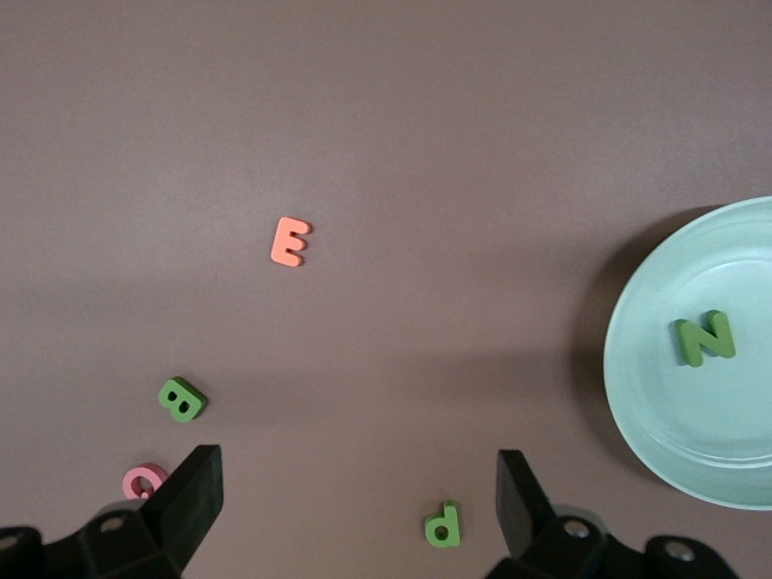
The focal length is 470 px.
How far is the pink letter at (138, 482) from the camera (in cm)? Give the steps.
Real size ≈ 3.6 cm
Edges: (125, 495), (158, 465)
Apparent size = √((158 − 125)² + (495 − 465)²) = 45 px
Distance from the camera = focal length × real size ÷ apparent size = 470 × 3.6 ÷ 45 = 37.6 cm
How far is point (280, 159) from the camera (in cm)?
32.0
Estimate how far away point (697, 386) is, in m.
0.313
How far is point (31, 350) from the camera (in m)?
0.355
